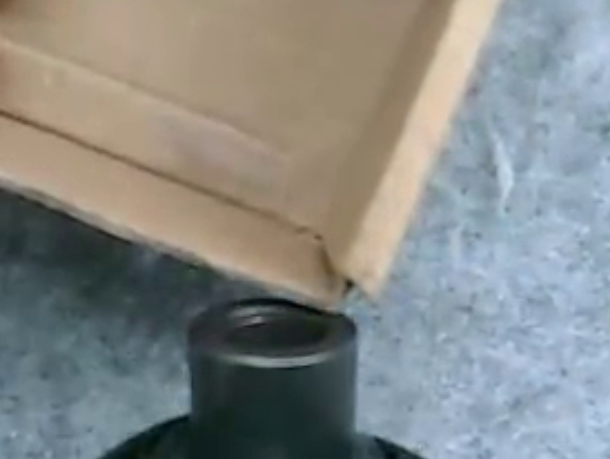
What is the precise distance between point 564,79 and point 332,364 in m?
0.073

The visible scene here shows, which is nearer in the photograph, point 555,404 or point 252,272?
point 252,272

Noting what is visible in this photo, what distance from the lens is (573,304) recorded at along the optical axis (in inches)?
6.21

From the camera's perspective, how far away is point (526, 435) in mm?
159

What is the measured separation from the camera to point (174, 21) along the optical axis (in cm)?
15.5

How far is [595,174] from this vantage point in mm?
156

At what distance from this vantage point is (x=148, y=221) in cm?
11.6

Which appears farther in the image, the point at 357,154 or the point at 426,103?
the point at 357,154

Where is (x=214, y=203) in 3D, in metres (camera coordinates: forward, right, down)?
(0.147, -0.013, -0.004)

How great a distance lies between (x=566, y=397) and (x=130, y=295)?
0.235 ft

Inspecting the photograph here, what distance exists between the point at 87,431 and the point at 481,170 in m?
0.075

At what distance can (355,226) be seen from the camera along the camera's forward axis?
108 millimetres

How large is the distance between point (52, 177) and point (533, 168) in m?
0.075

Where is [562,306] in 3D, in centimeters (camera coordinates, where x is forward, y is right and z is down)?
(15.8, 4.1, 1.2)

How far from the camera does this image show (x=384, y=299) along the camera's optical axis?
15.8 centimetres

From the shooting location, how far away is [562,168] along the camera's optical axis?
15.6 cm

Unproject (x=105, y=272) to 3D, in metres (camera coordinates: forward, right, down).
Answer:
(0.159, -0.032, 0.007)

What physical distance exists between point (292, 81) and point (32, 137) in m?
0.040

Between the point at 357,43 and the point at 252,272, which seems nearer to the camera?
the point at 252,272

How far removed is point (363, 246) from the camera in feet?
0.341

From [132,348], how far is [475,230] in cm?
5.8
